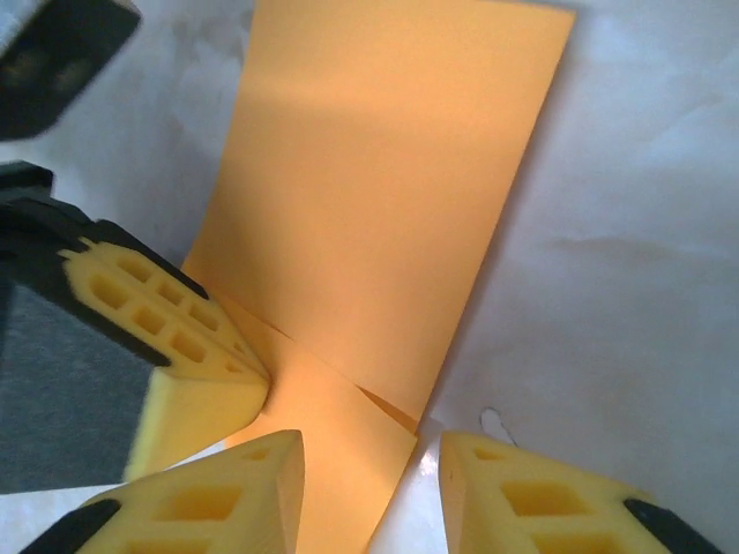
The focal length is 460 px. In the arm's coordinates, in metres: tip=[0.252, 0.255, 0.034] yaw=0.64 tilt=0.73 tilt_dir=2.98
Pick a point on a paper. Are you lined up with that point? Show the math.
Paper: pixel (386, 114)
Going straight down, the gripper lands at: (422, 426)
Offset right in the image ≈ -0.009 m
Offset up in the image ≈ 0.082 m
Image right, in the arm's axes = (cos(yaw), sin(yaw)) = (cos(0.64), sin(0.64)) = (0.802, 0.597)
Image up, in the arm's axes = (-sin(yaw), cos(yaw)) = (-0.597, 0.802)
Move = offset right × image right + offset up × image up = -0.009 × (0.802, 0.597) + 0.082 × (-0.597, 0.802) = (-0.056, 0.060) m
Target = tip + move = (0.252, 0.255) + (-0.056, 0.060) = (0.196, 0.315) m
Length of the move = √((-0.056)² + 0.060²) = 0.082 m
Lined up (within 0.02 m)? 0.082 ≥ 0.02, so no
